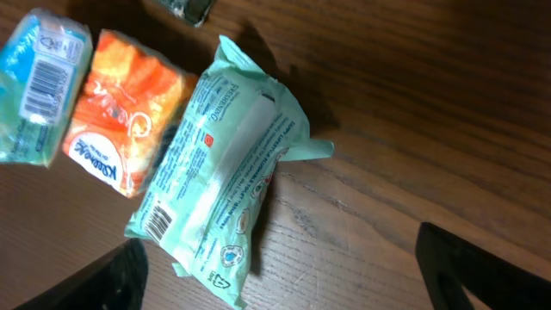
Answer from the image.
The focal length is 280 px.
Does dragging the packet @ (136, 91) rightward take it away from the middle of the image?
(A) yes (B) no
B
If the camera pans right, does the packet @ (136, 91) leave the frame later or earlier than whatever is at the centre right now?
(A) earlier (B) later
A
